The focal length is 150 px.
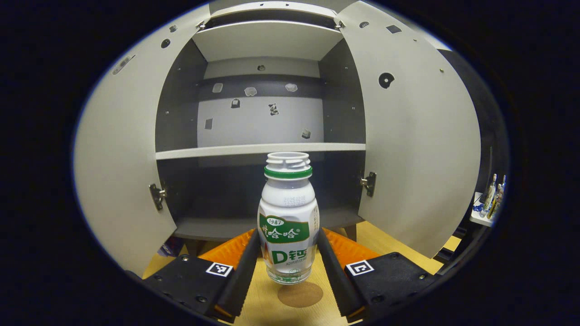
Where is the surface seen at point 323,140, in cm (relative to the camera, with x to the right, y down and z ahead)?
(13.6, -11.3, 56.3)

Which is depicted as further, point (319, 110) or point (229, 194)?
point (319, 110)

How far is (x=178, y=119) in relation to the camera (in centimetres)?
29.8

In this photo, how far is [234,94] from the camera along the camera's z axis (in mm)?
460

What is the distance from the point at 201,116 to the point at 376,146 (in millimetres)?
573

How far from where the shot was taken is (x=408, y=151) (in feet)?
0.600

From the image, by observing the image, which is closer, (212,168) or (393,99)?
(393,99)

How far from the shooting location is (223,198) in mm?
425

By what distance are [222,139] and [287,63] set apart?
17.79 inches

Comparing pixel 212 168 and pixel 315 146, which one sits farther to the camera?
pixel 212 168

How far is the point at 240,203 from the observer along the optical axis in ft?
1.324

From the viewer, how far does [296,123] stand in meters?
0.529

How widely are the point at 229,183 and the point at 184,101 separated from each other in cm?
35.7

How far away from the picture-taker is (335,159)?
1.450 feet

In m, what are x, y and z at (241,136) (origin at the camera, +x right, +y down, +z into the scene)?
(-0.175, -0.121, 0.497)

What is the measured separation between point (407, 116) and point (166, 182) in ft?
1.621

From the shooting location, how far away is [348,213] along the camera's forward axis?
1.095 feet
